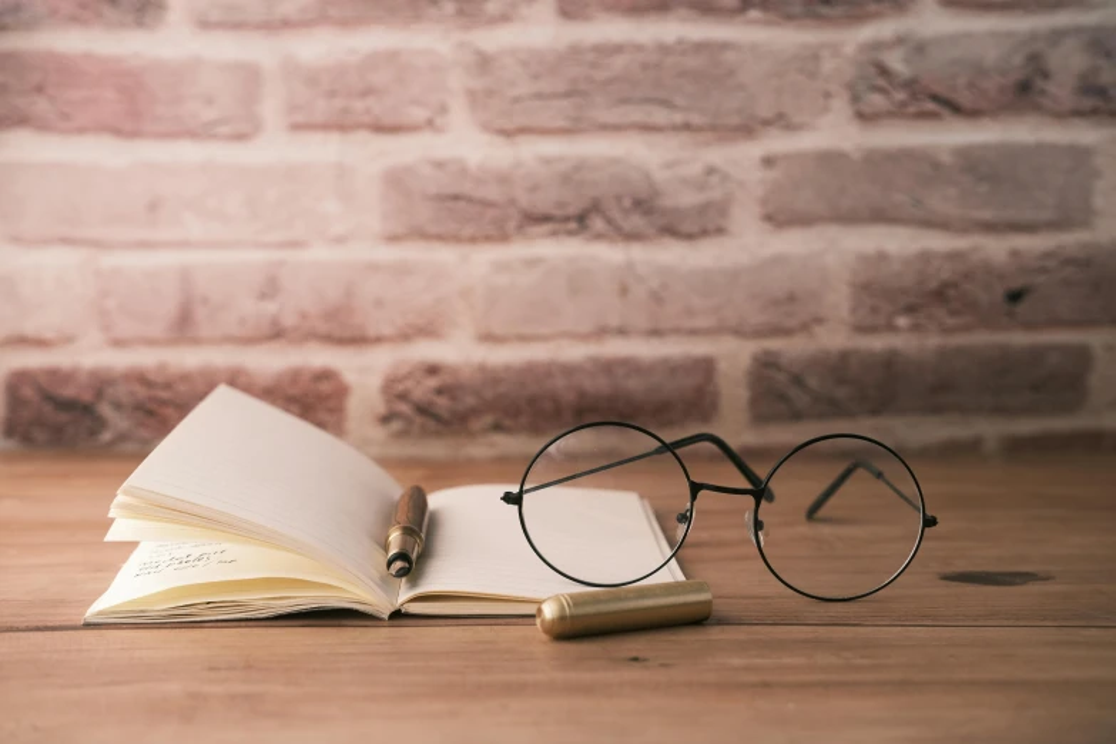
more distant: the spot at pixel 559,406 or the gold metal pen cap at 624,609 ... the spot at pixel 559,406
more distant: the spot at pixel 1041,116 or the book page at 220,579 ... the spot at pixel 1041,116
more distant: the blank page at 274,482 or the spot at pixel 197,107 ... the spot at pixel 197,107
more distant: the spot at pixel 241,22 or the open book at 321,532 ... the spot at pixel 241,22
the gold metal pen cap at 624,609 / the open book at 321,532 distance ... 10.3 centimeters
